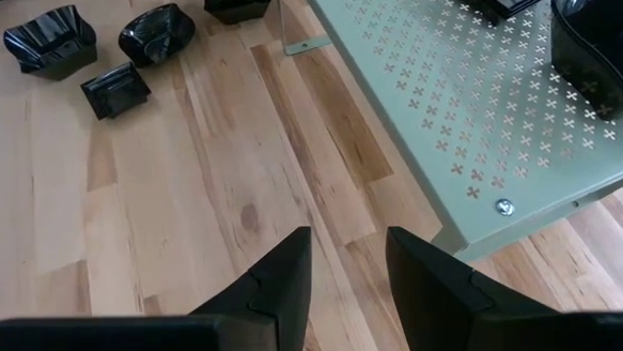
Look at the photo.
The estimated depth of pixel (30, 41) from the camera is forty-two centimetres.
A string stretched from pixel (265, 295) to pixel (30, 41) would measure fifty-two centimetres.
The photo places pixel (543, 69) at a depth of twenty-two centimetres.
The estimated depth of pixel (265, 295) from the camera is six centimetres.
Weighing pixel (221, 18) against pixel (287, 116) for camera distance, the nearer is pixel (287, 116).
